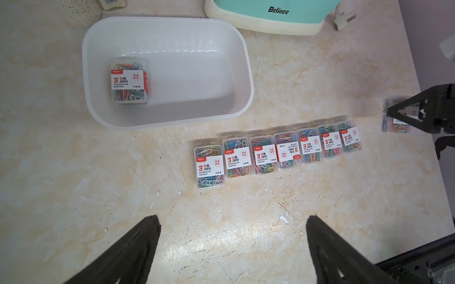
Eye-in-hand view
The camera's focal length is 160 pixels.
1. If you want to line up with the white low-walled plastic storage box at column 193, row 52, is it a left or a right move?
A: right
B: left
B
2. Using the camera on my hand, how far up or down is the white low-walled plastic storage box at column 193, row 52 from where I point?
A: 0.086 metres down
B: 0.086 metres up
B
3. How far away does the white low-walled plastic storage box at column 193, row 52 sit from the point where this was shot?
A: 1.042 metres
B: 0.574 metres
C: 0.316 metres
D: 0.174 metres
C
